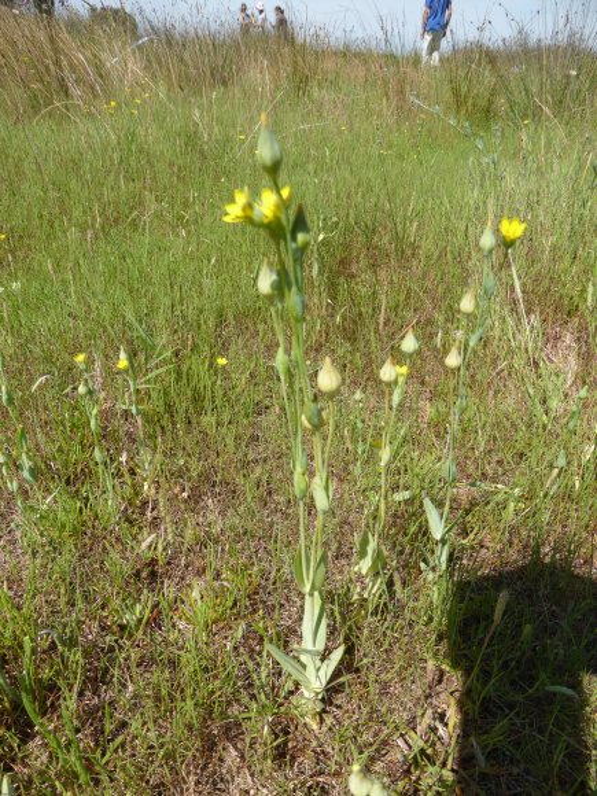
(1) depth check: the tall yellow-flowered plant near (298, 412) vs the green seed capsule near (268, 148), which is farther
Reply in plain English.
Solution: As for the tall yellow-flowered plant near (298, 412) and the green seed capsule near (268, 148), the farther away is the tall yellow-flowered plant.
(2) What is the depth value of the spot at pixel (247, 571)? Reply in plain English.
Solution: Measured from the camera, the spot at pixel (247, 571) is 407 mm away.
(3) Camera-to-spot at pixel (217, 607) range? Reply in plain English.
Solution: The camera's distance to the spot at pixel (217, 607) comes out to 391 mm.
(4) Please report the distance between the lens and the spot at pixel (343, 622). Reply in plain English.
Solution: The spot at pixel (343, 622) is at a depth of 387 mm.
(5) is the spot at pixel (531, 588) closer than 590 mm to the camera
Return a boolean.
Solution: True
